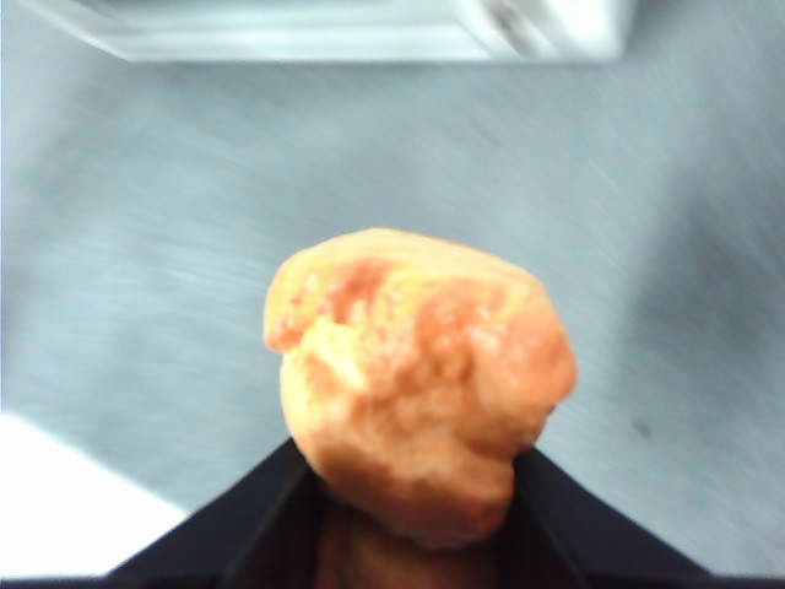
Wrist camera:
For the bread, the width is 0.049 m.
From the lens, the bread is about 0.081 m away.
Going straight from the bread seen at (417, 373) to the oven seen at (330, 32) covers 0.284 m.
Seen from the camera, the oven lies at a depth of 0.312 m.
